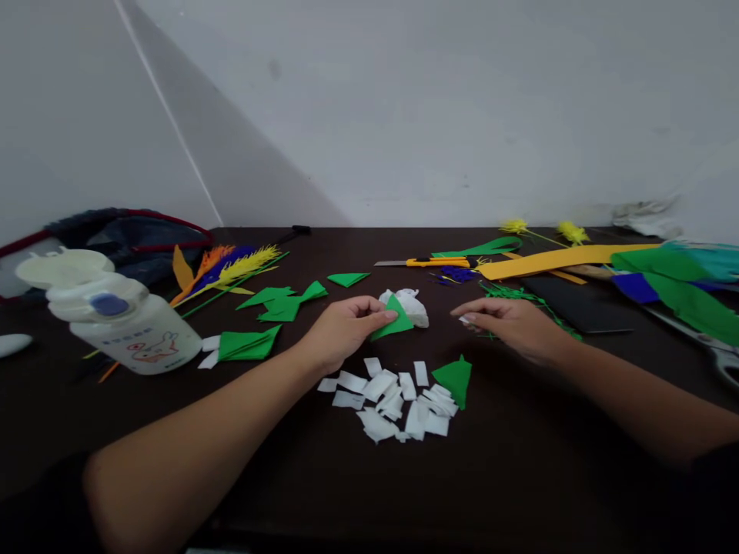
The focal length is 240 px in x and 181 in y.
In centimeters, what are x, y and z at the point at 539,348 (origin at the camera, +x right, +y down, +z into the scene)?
(16.6, 9.3, 23.3)

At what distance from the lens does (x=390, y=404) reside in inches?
9.50

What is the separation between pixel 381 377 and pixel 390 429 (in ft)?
0.20

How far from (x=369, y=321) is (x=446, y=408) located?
0.434 feet

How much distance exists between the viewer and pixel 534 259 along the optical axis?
51.5 cm

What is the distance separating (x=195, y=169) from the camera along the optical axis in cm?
70.2

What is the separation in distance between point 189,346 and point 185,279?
0.797 feet

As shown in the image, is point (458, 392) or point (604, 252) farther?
point (604, 252)

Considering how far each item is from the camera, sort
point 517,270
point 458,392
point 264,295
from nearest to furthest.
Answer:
1. point 458,392
2. point 264,295
3. point 517,270

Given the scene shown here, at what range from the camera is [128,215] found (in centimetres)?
51.4

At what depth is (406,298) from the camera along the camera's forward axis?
401mm

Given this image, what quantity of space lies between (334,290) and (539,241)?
558 mm

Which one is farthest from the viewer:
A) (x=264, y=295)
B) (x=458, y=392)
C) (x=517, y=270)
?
(x=517, y=270)

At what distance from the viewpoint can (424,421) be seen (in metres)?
0.23

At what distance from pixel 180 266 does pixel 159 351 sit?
28.7 centimetres

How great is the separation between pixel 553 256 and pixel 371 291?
1.356 feet

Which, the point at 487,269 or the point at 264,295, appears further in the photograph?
the point at 487,269

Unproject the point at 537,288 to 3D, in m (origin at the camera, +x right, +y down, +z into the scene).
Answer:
(0.299, 0.027, 0.423)

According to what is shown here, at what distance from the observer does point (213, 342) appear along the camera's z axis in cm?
33.7

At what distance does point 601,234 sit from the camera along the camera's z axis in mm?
738

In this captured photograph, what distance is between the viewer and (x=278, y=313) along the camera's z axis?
0.39m

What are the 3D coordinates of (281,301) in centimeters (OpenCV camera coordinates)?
(-14.9, 5.6, 41.3)
